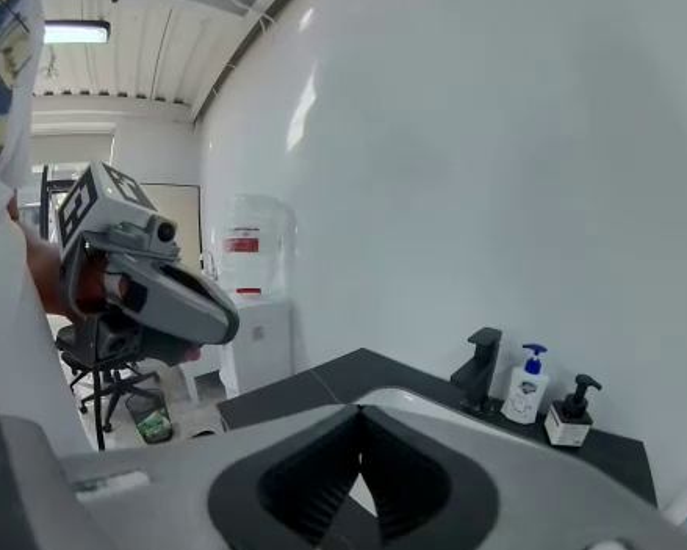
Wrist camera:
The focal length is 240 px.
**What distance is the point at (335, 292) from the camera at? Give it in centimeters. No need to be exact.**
85 cm or so.

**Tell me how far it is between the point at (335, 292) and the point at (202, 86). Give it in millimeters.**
Approximately 2937 mm.

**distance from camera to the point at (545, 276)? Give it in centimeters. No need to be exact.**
Close to 38 cm.

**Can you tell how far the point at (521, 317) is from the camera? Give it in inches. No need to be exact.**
16 in.

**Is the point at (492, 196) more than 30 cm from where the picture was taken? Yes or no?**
yes

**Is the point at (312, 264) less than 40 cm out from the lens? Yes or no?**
no

